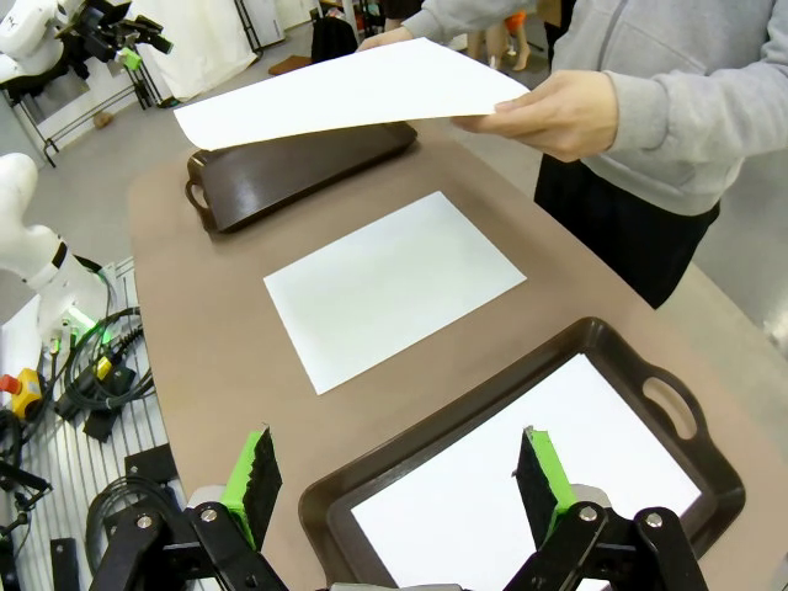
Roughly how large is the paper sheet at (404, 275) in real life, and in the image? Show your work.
Actual size ≈ 29.3 cm
Edges: (290, 337), (482, 234)
Apparent size = sqrt((482 - 290)^2 + (337 - 234)^2) = 218 px
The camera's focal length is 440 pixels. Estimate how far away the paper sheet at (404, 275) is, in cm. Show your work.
Depth = focal length * actual size / apparent size = 440 * 29.3 / 218 = 59.1 cm
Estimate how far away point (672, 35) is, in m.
0.383
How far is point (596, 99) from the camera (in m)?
0.321
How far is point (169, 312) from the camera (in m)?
0.607
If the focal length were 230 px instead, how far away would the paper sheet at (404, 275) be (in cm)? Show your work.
Depth = focal length * actual size / apparent size = 230 * 29.3 / 218 = 30.9 cm
